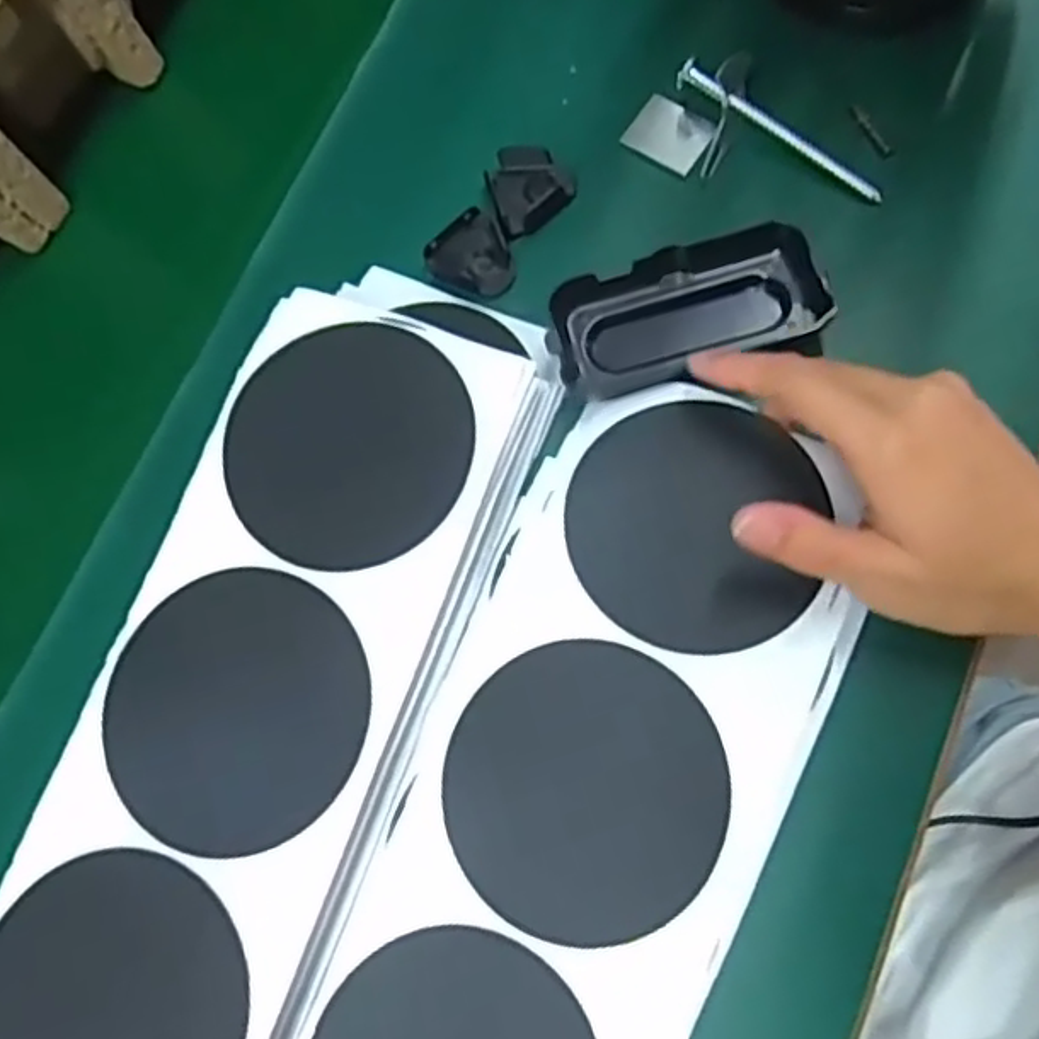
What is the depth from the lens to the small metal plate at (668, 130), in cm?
42.4
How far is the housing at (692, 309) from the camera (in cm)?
38.7
